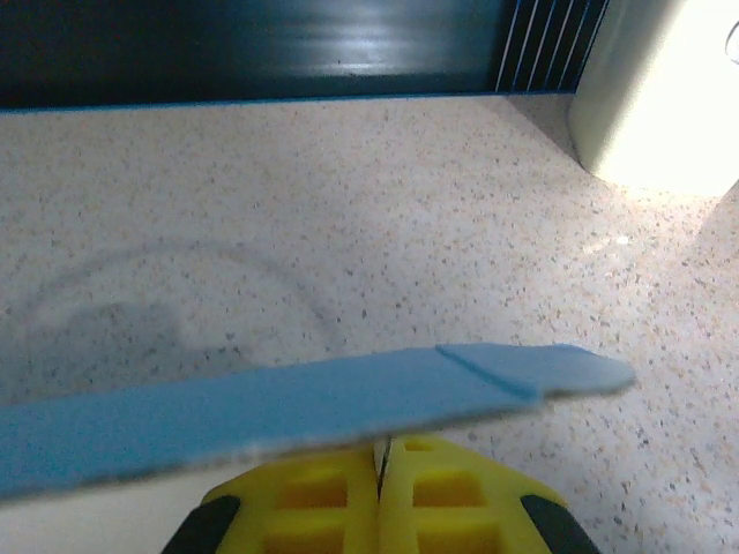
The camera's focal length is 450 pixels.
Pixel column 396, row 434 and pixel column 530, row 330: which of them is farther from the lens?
Comparing pixel column 396, row 434 with pixel column 530, row 330, the object at greater depth is pixel column 530, row 330.
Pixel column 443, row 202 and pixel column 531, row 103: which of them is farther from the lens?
Comparing pixel column 443, row 202 with pixel column 531, row 103, the object at greater depth is pixel column 531, row 103.
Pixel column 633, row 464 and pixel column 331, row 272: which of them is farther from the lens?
Comparing pixel column 633, row 464 with pixel column 331, row 272, the object at greater depth is pixel column 331, row 272.
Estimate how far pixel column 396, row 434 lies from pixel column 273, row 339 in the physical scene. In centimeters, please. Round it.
As the crow flies, pixel column 273, row 339 to pixel column 396, row 434 is 16 centimetres.
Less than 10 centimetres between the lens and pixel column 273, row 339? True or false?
False.
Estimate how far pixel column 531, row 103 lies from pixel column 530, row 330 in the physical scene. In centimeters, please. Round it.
Pixel column 530, row 330 and pixel column 531, row 103 sit about 29 centimetres from each other.
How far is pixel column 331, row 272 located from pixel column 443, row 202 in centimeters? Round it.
The distance separating pixel column 331, row 272 and pixel column 443, row 202 is roughly 11 centimetres.
